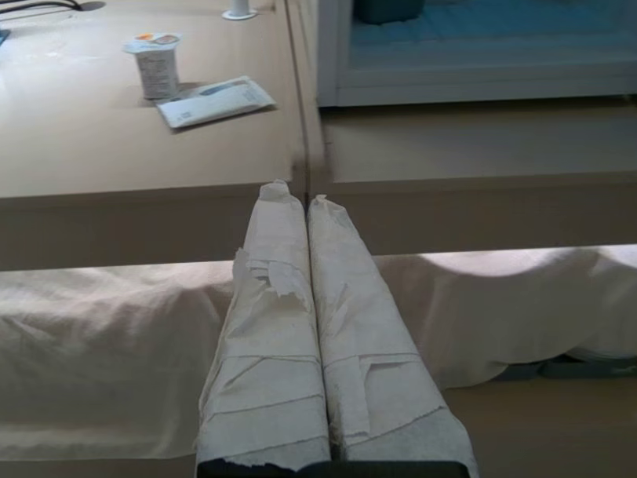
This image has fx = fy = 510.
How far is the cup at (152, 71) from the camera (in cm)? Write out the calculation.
Physical size ≈ 7.7 cm
Edge pixels: (152, 34), (152, 100)
Apparent size = 100 - 34 = 66 px
Distance = focal length * physical size / apparent size = 510 * 7.7 / 66 = 59.5 cm
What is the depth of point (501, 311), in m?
0.750
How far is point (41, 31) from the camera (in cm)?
84.4
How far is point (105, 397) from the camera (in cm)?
82.5
